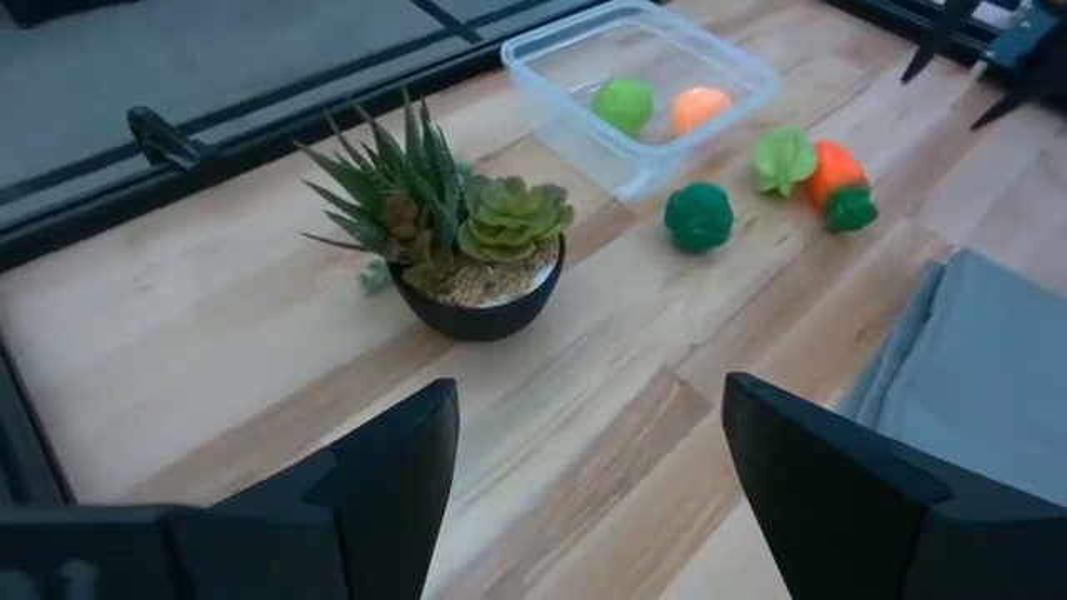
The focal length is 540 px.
Which side of the image centre is crowded by the peach-coloured ball at (702, 102), left or right?
Answer:
right
If I add a logo on one half, which half keeps it off the round green toy fruit at (697, 217), right or left?
Answer:
left
Scanning the photo from top to bottom, which of the round green toy fruit at (697, 217) or the peach-coloured ball at (702, 102) would you reach last?
Answer:
the round green toy fruit
